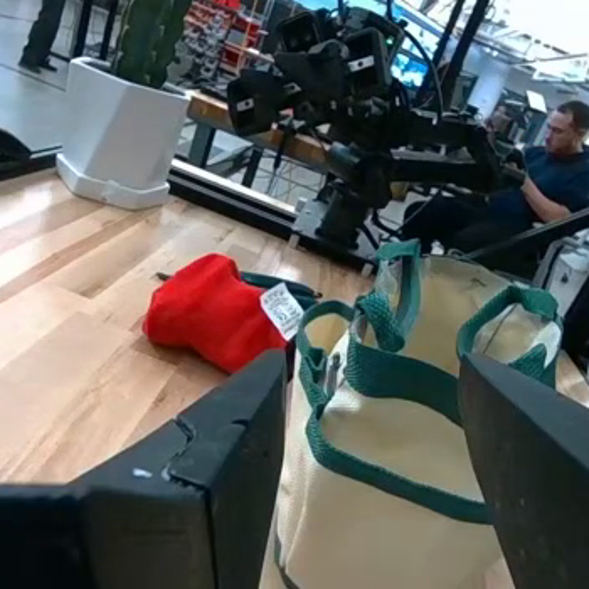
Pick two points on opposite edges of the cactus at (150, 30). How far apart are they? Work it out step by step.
Actual span ≈ 5.9 cm
Edge pixels: (123, 22), (178, 38)
Span in the image = √((178 - 123)² + (38 - 22)²) = 57 px
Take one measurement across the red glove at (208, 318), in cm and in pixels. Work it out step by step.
Actual span ≈ 8.4 cm
Edge pixels: (160, 344), (262, 291)
Span in the image = √((262 - 160)² + (344 - 291)²) = 115 px
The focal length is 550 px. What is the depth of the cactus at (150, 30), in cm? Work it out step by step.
Depth = focal length × actual span / span in the image = 550 × 5.9 / 57 = 56.9 cm
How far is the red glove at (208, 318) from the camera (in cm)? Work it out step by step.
Depth = focal length × actual span / span in the image = 550 × 8.4 / 115 = 40.2 cm
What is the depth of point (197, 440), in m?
0.069
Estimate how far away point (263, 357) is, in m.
0.101
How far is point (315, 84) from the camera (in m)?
0.537
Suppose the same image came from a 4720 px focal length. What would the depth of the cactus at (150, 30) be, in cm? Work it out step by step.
Depth = focal length × actual span / span in the image = 4720 × 5.9 / 57 = 488.6 cm
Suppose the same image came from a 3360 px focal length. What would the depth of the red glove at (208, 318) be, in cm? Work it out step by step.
Depth = focal length × actual span / span in the image = 3360 × 8.4 / 115 = 245.4 cm
